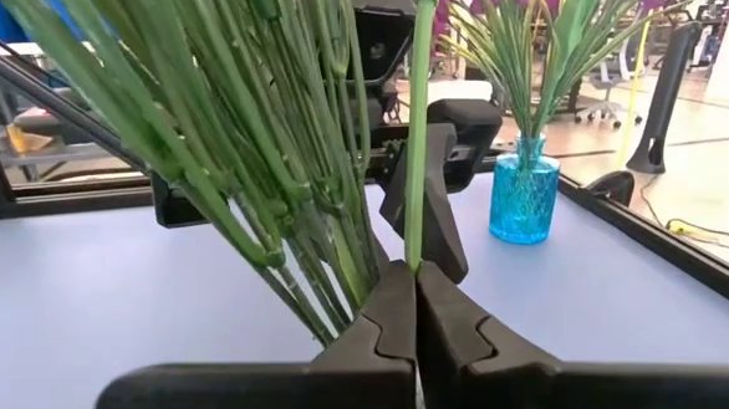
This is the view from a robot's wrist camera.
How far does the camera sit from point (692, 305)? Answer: 32.2 cm.
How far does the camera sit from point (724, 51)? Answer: 353.6 cm.
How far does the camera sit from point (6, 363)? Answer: 29.2 cm.
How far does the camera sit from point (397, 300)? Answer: 7.9 cm.
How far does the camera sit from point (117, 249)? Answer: 43.5 cm.
